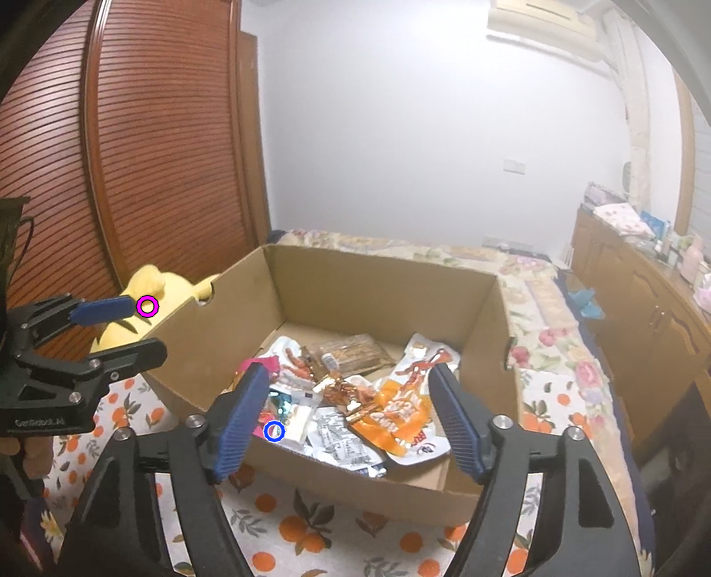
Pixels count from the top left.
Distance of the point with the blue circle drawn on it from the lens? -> about 240 millimetres
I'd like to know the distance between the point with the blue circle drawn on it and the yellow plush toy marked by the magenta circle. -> about 560 millimetres
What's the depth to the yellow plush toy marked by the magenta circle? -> about 565 millimetres
